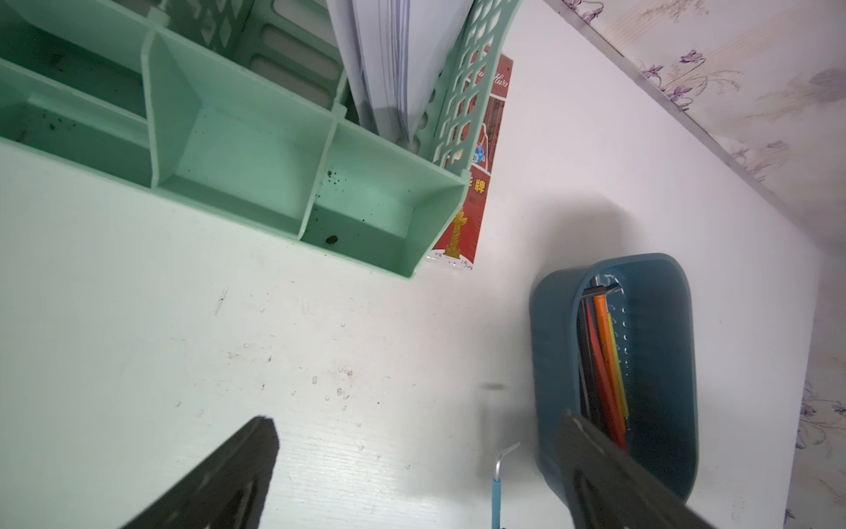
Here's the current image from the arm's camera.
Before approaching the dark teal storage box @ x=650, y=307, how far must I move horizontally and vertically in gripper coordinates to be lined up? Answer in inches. right 10.1 inches, then down 4.0 inches
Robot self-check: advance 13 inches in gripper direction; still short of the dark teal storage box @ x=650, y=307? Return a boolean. false
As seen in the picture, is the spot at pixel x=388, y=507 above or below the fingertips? below
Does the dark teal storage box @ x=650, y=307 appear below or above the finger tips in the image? above
